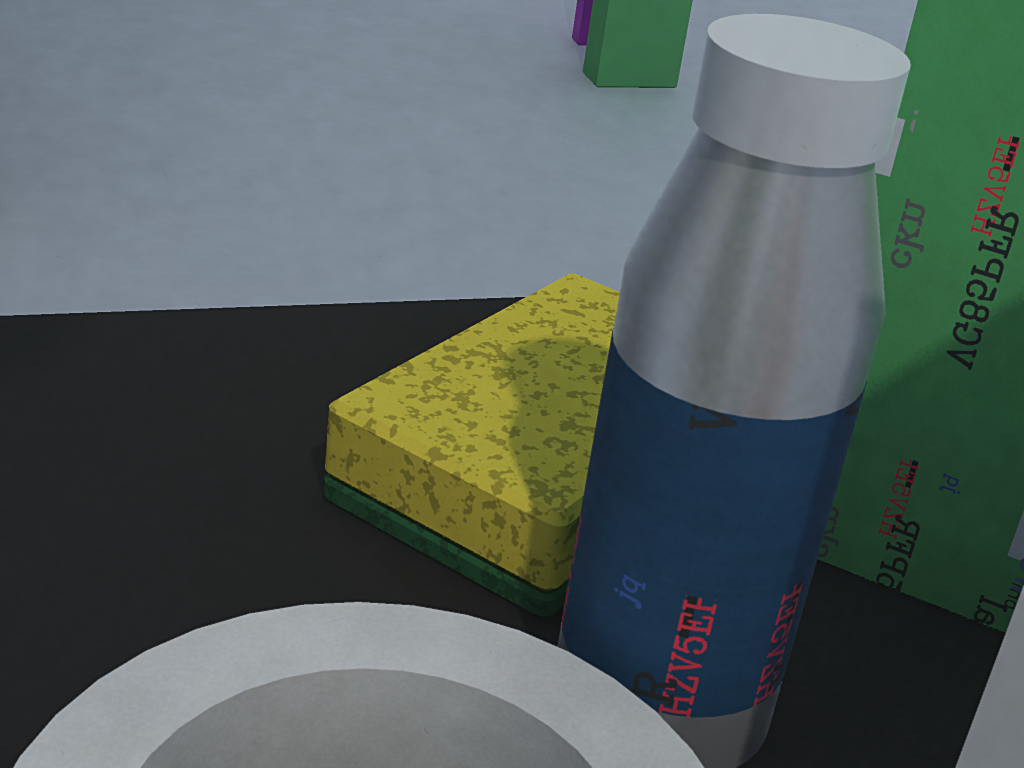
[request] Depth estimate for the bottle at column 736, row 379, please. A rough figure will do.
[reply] About 222 mm
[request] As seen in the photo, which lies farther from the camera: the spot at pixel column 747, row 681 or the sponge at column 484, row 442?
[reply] The sponge at column 484, row 442
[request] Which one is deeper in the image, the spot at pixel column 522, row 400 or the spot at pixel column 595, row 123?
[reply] The spot at pixel column 595, row 123
